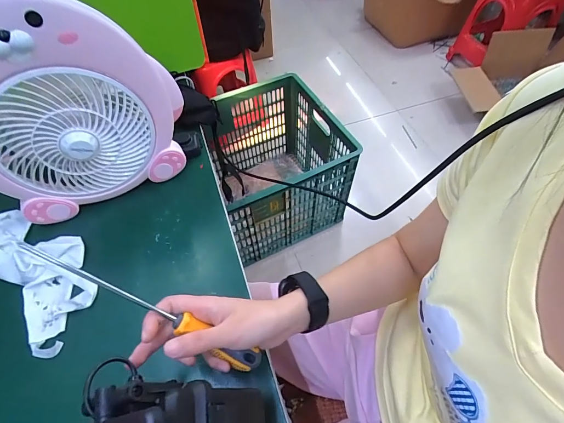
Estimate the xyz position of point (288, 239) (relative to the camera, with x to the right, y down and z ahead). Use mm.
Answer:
(25, 104, 1207)

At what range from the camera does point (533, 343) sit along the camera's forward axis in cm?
19.2

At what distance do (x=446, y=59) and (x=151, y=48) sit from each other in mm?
1468

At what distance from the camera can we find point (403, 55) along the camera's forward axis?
5.499 ft

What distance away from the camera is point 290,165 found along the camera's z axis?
139.0 centimetres

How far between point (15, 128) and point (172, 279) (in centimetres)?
25.5

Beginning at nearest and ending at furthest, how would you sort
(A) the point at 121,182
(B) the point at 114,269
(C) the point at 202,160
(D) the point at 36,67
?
(D) the point at 36,67 → (B) the point at 114,269 → (A) the point at 121,182 → (C) the point at 202,160

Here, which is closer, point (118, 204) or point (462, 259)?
point (462, 259)

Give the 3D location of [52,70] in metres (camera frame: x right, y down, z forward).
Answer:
(-0.249, -0.152, 0.349)

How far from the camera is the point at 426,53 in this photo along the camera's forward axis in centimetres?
170.1

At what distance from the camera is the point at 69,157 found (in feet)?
1.34

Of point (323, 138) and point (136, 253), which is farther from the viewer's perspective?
point (323, 138)

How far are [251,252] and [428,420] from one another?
33.10 inches

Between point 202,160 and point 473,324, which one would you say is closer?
point 473,324

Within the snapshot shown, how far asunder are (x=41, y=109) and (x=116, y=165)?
0.11 metres

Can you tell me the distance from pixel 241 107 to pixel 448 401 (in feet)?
3.53

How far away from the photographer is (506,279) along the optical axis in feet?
0.70

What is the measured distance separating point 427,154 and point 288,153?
2.098 feet

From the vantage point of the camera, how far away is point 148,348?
0.30 meters

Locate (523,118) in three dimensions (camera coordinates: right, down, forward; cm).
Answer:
(17.0, -6.5, 22.6)

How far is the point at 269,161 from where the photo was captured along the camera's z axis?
1394 mm

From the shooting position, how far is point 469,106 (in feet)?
5.11

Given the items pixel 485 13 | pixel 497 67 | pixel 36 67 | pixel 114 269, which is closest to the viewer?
pixel 36 67
